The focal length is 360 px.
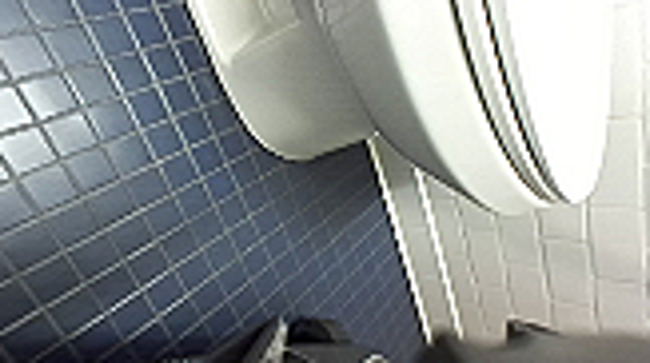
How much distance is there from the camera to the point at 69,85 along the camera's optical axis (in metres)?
0.457

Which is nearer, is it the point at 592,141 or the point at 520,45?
the point at 520,45

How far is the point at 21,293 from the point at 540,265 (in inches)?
33.47

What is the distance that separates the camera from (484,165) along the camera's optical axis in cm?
34.1

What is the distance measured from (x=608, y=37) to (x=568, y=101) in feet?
0.666

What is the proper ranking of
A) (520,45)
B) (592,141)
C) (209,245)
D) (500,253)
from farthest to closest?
1. (500,253)
2. (209,245)
3. (592,141)
4. (520,45)

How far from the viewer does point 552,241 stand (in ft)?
2.201

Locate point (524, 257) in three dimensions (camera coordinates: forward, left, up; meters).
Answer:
(0.734, -0.411, -0.157)

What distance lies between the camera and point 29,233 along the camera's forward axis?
0.424 meters

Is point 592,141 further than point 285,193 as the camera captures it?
No

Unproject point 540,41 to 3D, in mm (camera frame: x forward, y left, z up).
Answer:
(299, -178, 115)

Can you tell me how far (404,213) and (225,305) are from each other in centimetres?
49.7

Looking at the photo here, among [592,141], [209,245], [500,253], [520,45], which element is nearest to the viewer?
[520,45]

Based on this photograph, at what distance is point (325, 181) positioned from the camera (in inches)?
30.31

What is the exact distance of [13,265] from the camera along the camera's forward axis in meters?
0.413

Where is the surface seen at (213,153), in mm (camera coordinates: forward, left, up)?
(592, 185, 46)

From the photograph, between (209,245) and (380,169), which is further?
(380,169)

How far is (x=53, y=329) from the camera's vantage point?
0.437m

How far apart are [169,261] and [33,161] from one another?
0.216 metres

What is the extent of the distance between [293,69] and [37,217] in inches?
14.68

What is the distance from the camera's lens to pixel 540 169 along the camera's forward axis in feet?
1.094

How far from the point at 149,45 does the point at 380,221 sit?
0.627 metres

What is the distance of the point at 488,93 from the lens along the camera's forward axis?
11.36 inches
